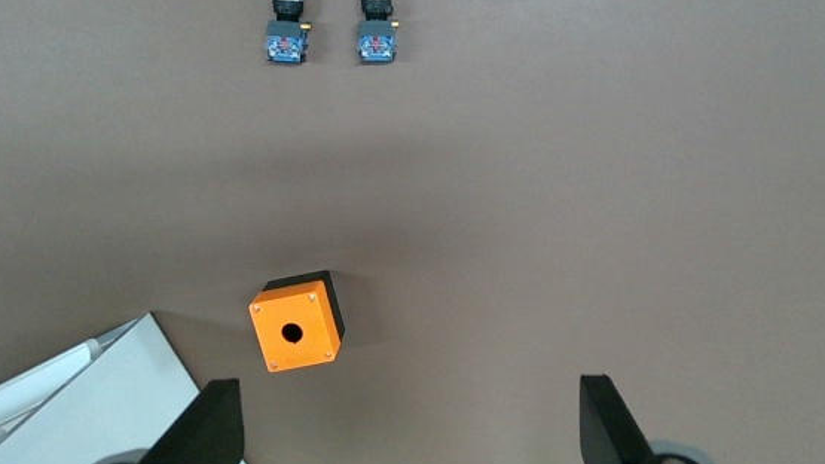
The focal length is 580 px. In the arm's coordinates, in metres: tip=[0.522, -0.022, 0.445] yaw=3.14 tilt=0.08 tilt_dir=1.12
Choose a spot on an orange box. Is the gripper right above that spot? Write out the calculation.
Orange box: pixel (295, 313)
Spot straight below the gripper: (450, 151)
Offset right in the image ≈ -0.158 m
Offset up in the image ≈ -0.154 m
Image right, in the arm's axes = (cos(yaw), sin(yaw)) = (cos(3.14), sin(3.14)) = (-1.000, 0.002)
Image up, in the arm's axes = (-sin(yaw), cos(yaw)) = (-0.002, -1.000)
Move = offset right * image right + offset up * image up = -0.158 * (-1.000, 0.002) + (-0.154) * (-0.002, -1.000) = (0.158, 0.154) m
Target = tip + move = (0.522, -0.022) + (0.158, 0.154) = (0.680, 0.132) m
Length of the move = sqrt(0.158^2 + 0.154^2) = 0.221 m
Lined up (within 0.02 m)? 0.221 >= 0.02, so no
